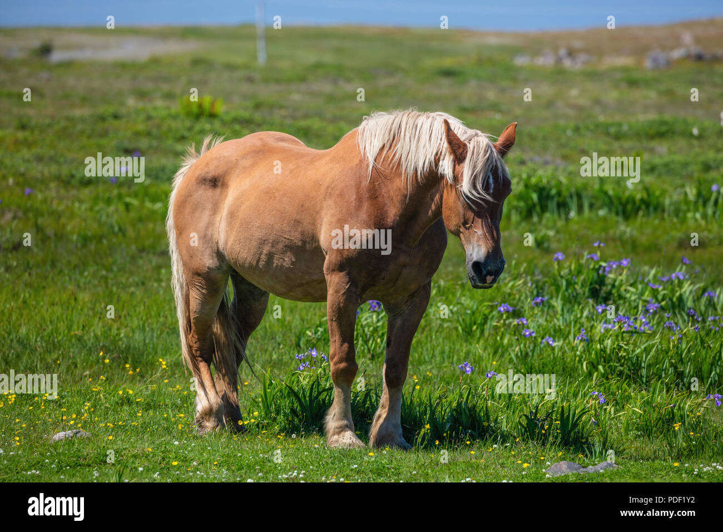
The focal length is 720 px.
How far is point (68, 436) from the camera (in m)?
5.52
